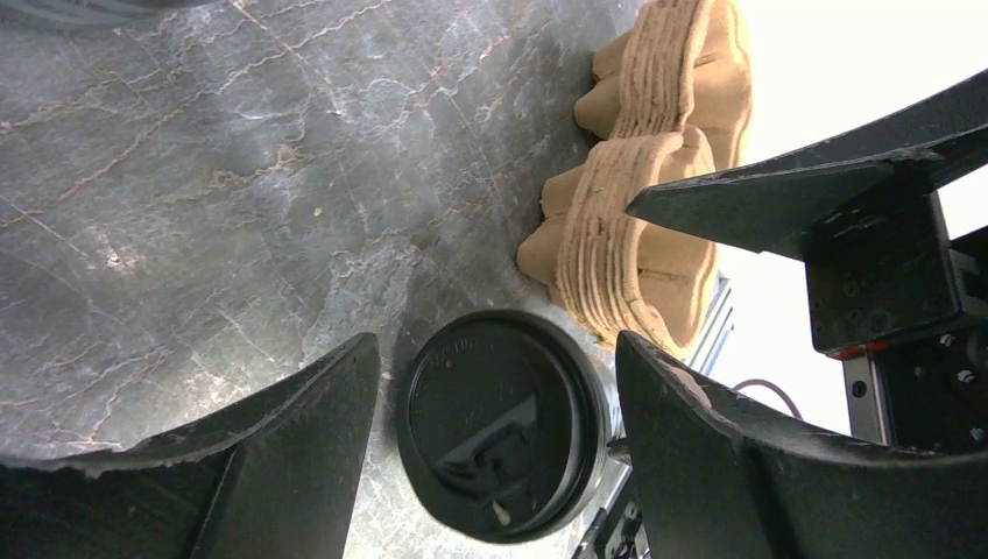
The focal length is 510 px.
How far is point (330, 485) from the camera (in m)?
0.104
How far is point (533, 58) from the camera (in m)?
0.280
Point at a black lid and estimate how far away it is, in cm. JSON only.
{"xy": [499, 437], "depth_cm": 18.5}
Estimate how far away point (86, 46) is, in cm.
12.8
